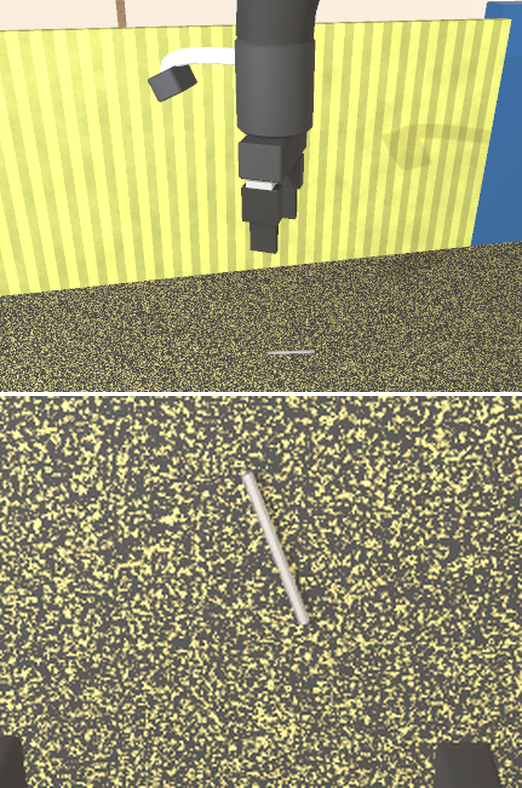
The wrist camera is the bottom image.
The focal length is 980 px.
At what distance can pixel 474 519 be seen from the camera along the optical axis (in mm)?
279

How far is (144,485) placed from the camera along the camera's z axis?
27.8cm

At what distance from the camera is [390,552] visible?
0.932 feet

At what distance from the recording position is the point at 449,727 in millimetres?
309

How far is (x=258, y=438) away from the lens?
0.27m

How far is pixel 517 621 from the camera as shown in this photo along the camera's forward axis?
29.2 centimetres

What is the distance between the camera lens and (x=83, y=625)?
298 mm

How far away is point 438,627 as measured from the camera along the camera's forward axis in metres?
0.29

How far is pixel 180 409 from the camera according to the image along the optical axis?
26.8cm
